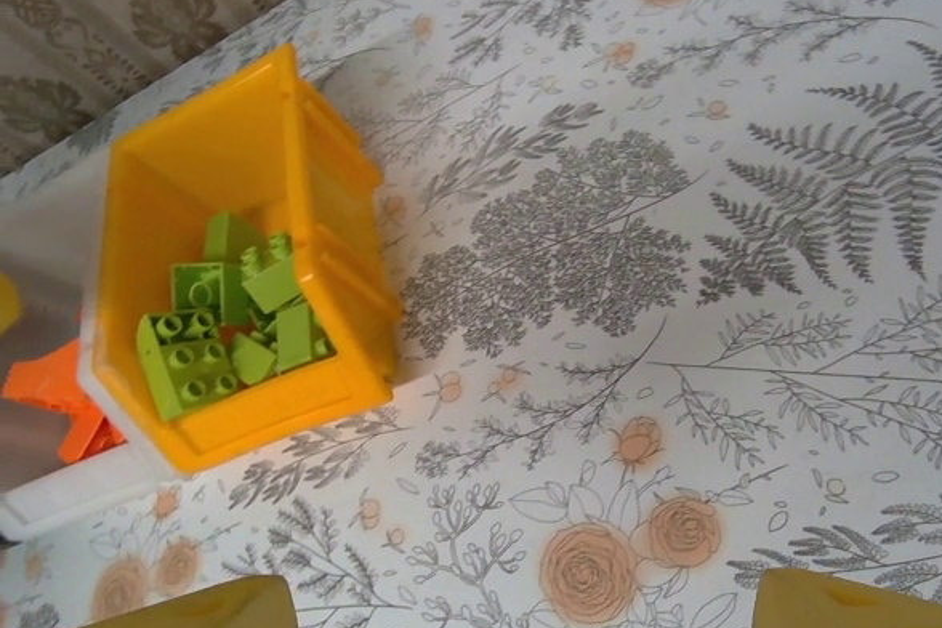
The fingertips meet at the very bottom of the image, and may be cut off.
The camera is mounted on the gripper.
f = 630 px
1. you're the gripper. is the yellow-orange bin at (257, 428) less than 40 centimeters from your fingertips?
Yes.
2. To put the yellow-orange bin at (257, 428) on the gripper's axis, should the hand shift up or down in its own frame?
Down.
